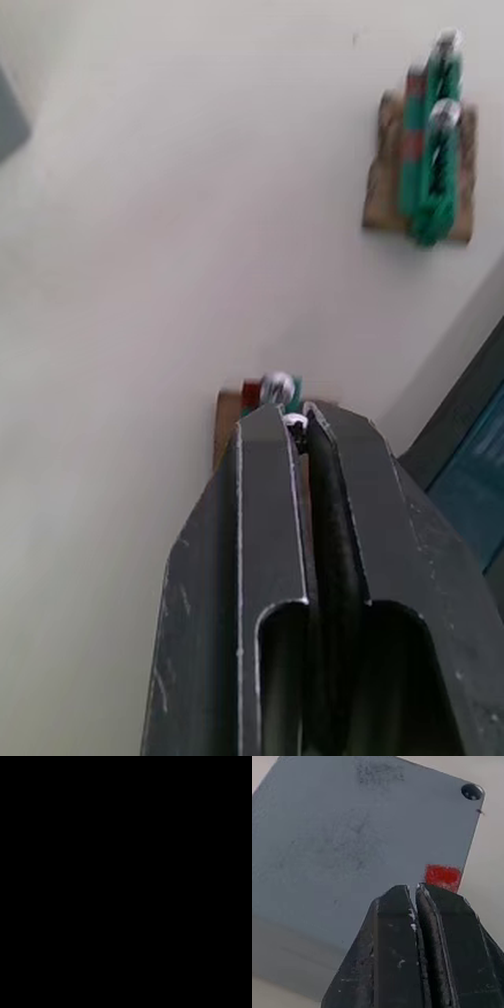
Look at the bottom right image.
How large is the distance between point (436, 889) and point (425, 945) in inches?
0.84

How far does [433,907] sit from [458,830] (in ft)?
0.214

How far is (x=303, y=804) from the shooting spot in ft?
0.451

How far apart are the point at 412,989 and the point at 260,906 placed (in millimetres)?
63

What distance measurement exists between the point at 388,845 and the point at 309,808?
2.6cm

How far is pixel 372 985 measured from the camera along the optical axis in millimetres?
66

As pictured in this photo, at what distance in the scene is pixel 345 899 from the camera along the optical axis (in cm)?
12.2

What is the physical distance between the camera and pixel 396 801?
0.145 meters

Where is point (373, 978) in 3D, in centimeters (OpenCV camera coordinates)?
(-0.1, 1.4, 6.7)

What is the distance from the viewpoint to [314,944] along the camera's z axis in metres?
0.116

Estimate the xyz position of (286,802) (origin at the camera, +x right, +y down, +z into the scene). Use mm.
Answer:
(-28, -24, 137)

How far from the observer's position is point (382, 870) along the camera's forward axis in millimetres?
129

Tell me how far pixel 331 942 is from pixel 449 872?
0.041 meters

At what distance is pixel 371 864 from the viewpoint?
13.0cm

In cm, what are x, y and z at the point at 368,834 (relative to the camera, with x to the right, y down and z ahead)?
(-0.3, -1.4, 13.6)

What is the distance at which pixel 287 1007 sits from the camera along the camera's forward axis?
154 mm

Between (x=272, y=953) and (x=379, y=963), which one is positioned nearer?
(x=379, y=963)

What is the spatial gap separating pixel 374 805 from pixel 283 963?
0.056 metres

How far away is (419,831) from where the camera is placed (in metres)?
0.140
